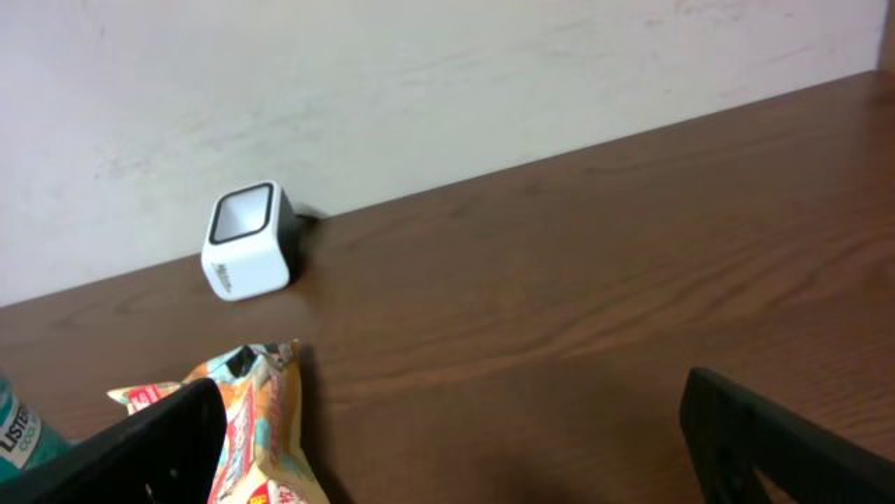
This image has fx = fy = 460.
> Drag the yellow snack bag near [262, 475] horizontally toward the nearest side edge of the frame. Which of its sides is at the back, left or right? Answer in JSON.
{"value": "right"}
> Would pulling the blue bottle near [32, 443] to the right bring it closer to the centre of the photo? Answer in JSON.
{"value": "yes"}
